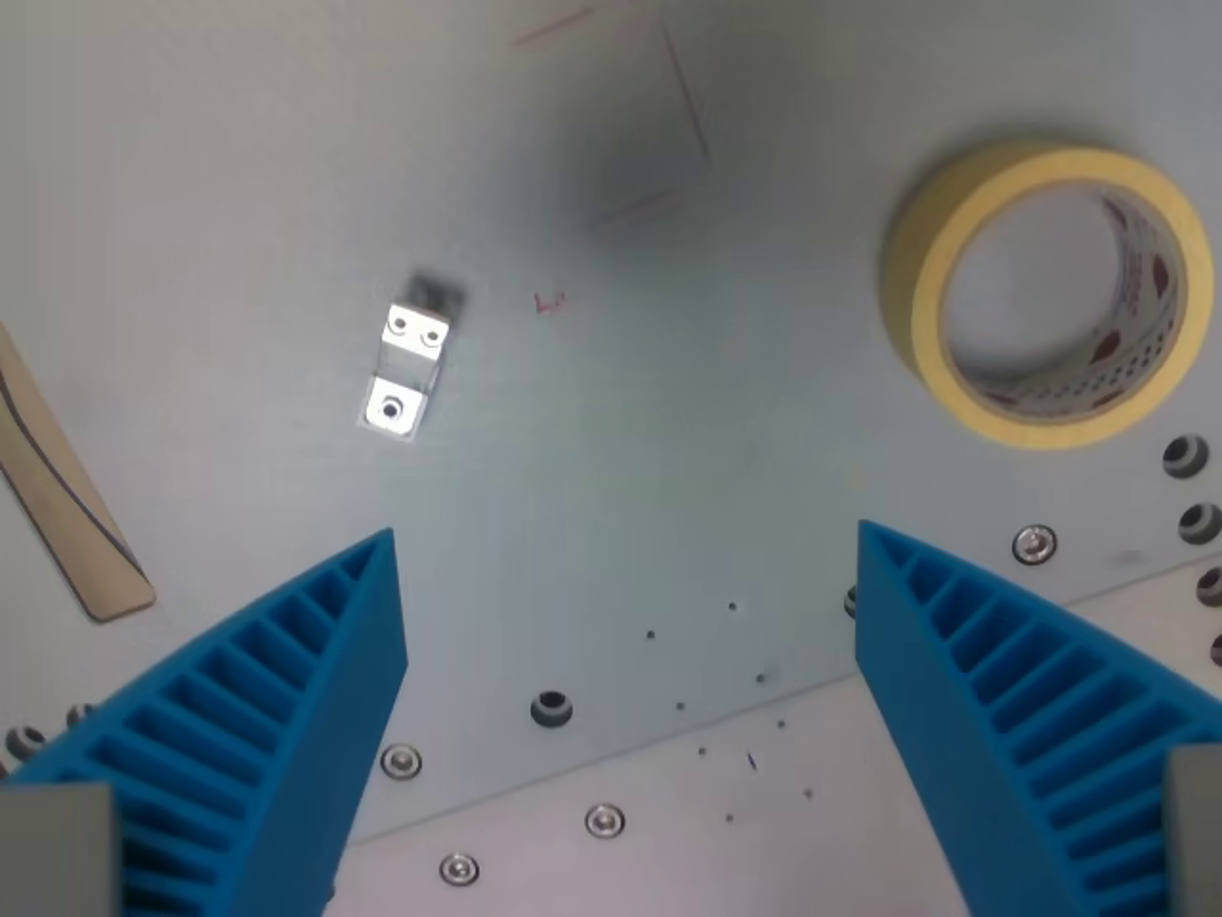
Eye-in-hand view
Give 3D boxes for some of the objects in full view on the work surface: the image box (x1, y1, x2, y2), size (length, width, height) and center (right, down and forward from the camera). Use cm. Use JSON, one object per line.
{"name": "yellow masking tape roll", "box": [882, 141, 1214, 449], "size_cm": [9.8, 9.6, 5.1], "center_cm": [14.6, -5.8, 40.2]}
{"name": "small metal bracket", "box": [359, 304, 451, 439], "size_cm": [5.1, 2.2, 3.0], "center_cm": [-7.4, -3.4, 42.0]}

